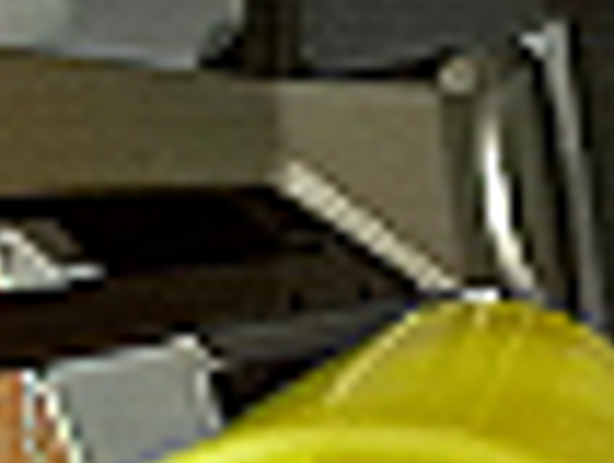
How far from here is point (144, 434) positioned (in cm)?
60.0

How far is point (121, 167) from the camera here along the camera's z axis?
0.28m

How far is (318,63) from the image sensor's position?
22.50 inches

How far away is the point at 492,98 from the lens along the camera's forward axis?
37.6 cm

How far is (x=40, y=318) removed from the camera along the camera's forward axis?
0.27 m

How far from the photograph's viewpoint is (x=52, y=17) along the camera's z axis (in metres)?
0.67

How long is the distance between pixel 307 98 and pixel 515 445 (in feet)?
0.74

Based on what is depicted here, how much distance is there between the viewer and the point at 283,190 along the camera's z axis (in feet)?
1.07

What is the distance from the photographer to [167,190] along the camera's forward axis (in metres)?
0.30

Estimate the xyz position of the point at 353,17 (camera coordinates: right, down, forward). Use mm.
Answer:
(24, -115, 561)

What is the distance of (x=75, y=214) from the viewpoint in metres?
0.30

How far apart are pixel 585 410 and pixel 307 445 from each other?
3.4 cm

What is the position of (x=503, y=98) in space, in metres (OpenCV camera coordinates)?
(0.072, -0.049, 0.379)

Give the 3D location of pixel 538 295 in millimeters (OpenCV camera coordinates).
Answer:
(84, 24, 378)
